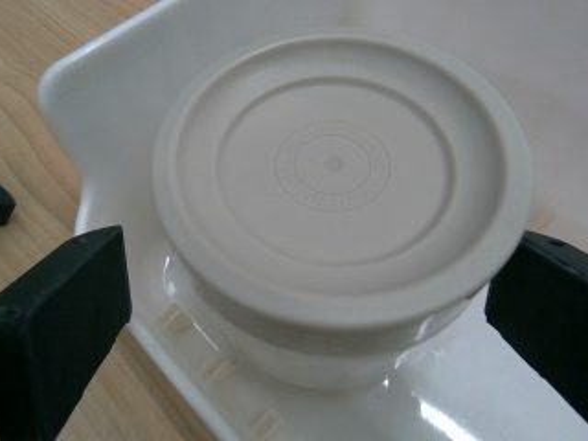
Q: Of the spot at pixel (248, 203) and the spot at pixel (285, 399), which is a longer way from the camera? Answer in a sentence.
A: It would be the spot at pixel (285, 399).
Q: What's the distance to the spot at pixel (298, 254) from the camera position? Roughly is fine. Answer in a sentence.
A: I'd say 0.08 metres.
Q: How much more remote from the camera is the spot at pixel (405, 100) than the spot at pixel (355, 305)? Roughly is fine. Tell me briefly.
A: Looks like 0.03 metres.
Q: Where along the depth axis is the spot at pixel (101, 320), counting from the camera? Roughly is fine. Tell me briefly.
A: 0.08 metres from the camera.
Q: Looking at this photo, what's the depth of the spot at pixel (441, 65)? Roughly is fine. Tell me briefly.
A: 0.10 metres from the camera.
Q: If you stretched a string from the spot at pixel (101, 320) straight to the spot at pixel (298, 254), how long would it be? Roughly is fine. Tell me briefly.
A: Estimated: 0.04 metres.
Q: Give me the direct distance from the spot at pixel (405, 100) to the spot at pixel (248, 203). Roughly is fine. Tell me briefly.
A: 0.05 metres
